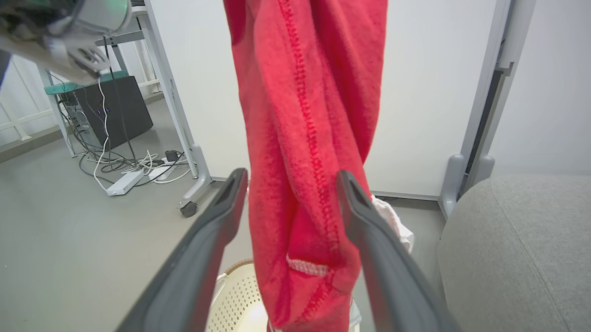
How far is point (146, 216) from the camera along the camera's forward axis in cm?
92.9

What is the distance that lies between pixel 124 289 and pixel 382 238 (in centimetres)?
85.5

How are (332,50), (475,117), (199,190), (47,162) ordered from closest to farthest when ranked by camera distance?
(332,50)
(475,117)
(199,190)
(47,162)

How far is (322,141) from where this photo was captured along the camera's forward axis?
102mm

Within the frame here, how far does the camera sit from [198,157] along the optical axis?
0.956 metres

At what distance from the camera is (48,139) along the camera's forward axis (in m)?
1.962

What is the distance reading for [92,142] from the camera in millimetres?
1588

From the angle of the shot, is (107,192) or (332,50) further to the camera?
(107,192)

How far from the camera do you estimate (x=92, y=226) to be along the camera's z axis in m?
0.910

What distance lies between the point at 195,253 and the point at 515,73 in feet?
2.533

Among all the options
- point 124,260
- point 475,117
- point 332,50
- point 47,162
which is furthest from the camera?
point 47,162

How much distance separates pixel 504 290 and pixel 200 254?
1.238 feet

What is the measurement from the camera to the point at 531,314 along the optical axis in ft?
0.732

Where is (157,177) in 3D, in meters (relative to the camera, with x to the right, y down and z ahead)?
(-0.731, 0.069, 1.202)

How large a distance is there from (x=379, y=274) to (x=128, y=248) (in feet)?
3.217

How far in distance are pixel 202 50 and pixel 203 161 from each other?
0.446 m

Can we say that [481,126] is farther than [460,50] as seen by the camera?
Yes

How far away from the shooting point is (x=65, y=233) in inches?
34.76

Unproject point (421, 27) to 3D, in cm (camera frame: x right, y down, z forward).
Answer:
(31.2, -33.5, 53.5)

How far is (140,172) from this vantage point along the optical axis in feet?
4.067

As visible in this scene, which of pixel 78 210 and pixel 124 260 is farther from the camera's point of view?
pixel 78 210

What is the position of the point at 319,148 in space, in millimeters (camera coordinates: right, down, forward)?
(12, -7, 101)

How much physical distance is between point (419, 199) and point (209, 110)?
0.814m
